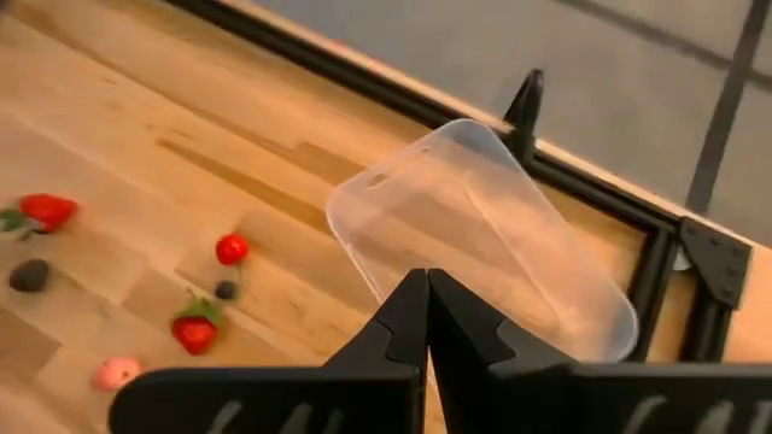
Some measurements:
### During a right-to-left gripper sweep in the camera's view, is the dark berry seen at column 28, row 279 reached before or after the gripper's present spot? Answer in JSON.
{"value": "after"}

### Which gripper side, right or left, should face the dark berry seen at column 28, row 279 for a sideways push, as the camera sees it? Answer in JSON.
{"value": "left"}

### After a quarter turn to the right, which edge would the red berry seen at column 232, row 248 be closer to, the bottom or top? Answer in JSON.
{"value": "top"}

